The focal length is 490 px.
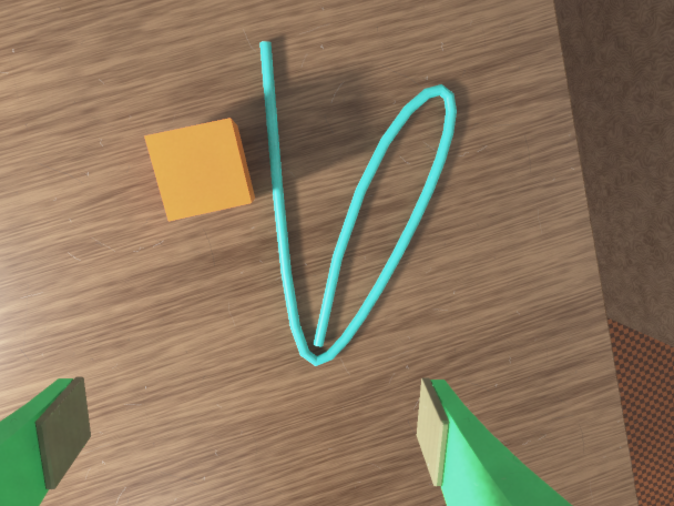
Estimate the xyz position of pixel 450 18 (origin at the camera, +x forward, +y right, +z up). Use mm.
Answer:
(307, 70, 145)

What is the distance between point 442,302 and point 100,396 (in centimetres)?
23.9

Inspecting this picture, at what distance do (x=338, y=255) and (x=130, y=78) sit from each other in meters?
0.165

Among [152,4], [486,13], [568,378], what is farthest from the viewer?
[568,378]

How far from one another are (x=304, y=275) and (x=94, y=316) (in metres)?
0.137

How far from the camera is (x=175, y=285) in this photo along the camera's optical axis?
1.030 ft

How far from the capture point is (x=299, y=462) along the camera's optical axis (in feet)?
1.131

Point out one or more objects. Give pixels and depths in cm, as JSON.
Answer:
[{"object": "cube", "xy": [201, 169], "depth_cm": 26.0}]

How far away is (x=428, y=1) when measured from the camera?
0.304 metres

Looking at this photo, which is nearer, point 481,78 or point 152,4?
point 152,4

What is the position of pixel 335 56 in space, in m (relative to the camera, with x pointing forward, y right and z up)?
(0.303, -0.001, 0.121)

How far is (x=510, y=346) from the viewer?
349 millimetres

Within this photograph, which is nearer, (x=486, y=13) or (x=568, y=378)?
(x=486, y=13)

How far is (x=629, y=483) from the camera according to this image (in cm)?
38.1

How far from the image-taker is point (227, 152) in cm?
26.0

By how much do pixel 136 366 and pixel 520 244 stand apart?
271 millimetres

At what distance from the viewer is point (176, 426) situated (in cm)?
33.0

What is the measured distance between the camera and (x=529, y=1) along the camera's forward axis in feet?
1.022
